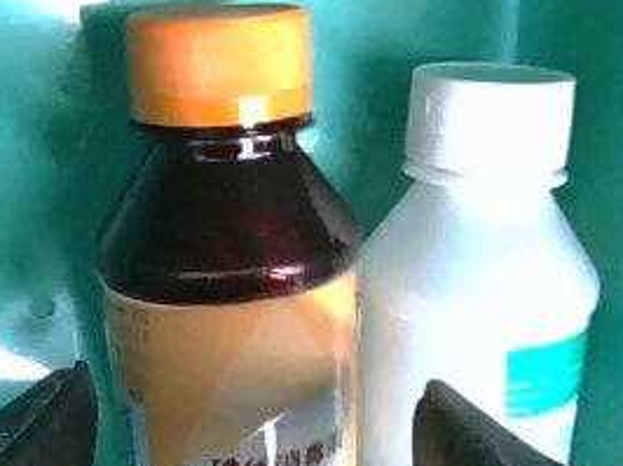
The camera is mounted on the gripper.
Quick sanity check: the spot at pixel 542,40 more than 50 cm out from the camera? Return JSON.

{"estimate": false}

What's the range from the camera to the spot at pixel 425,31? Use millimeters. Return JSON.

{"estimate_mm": 187}

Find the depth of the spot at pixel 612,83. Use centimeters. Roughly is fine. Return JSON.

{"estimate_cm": 17}

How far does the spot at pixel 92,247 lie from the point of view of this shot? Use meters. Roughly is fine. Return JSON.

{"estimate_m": 0.17}

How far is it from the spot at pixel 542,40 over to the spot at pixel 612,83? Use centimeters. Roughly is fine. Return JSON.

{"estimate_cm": 2}

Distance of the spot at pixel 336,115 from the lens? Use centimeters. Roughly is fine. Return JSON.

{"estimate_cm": 18}

